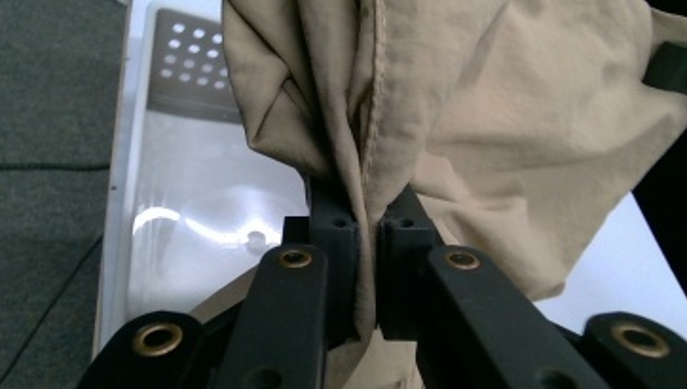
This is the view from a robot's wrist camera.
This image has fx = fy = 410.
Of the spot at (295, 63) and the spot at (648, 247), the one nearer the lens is the spot at (295, 63).
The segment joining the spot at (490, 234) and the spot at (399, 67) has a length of 11.4 centimeters.
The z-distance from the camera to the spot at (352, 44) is 8.8 centimeters.
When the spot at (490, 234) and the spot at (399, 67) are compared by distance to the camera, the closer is the spot at (399, 67).
